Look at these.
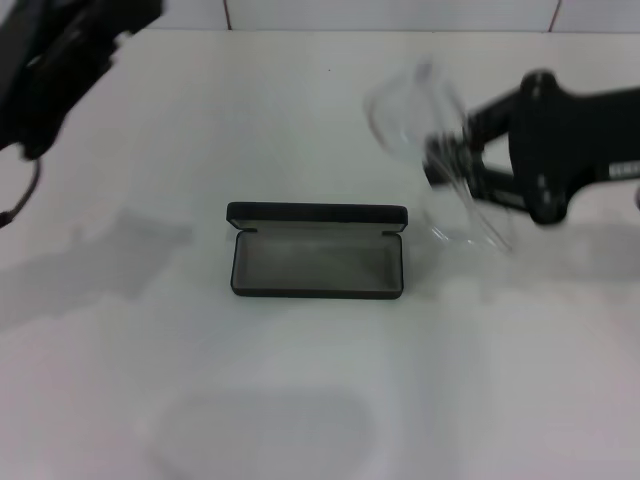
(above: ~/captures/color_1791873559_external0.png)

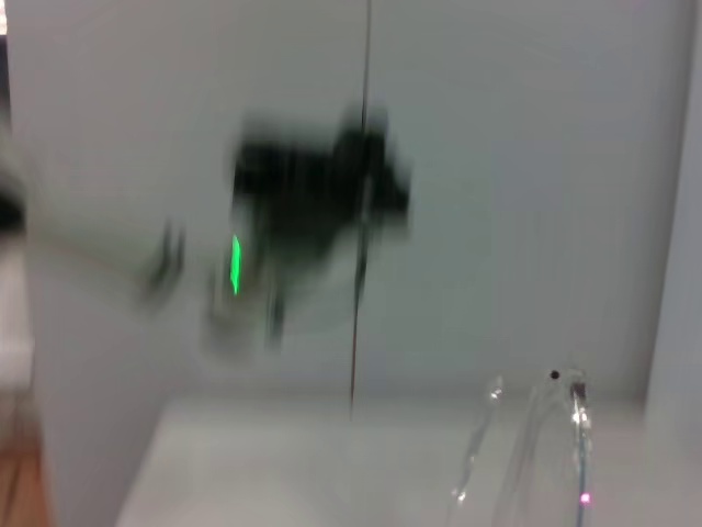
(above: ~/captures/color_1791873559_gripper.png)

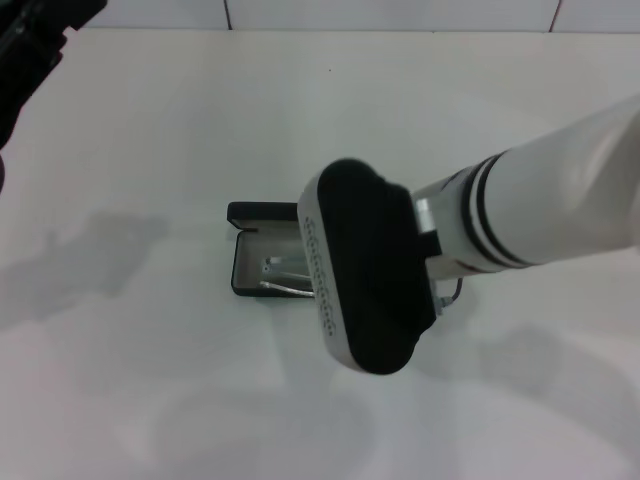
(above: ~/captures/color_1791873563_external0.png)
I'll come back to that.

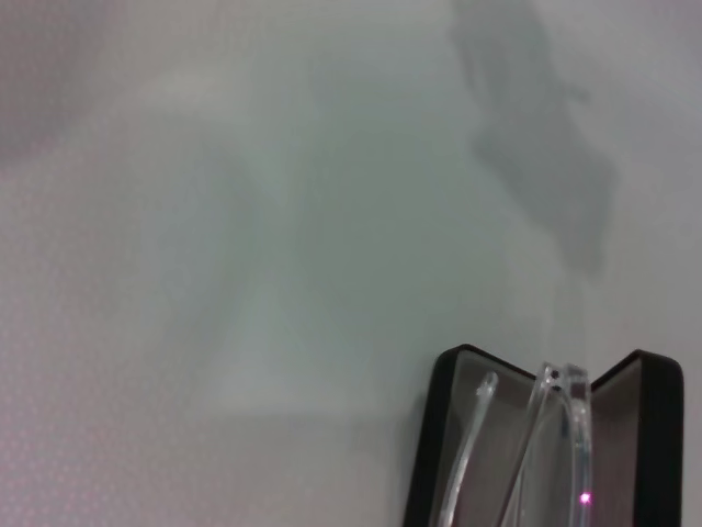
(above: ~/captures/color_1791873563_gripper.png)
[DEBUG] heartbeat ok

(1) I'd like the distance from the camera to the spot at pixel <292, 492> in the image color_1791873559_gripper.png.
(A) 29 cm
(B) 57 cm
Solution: B
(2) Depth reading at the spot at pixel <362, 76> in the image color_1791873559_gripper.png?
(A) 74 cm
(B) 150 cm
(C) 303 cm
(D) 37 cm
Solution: A
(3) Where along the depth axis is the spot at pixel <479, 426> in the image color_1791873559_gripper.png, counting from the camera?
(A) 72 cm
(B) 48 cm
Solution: A
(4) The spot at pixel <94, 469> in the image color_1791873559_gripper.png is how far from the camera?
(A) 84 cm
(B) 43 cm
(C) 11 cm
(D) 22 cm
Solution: A
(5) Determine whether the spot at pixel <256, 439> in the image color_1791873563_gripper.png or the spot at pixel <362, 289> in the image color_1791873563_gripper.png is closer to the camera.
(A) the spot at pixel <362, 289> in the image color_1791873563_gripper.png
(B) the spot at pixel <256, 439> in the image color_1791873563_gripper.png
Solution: B
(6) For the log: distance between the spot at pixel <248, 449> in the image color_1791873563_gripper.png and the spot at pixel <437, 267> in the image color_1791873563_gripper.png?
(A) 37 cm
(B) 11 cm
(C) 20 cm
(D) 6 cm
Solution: B
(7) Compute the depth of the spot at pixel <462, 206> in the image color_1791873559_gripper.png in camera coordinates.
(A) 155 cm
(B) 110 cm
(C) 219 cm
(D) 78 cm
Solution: D
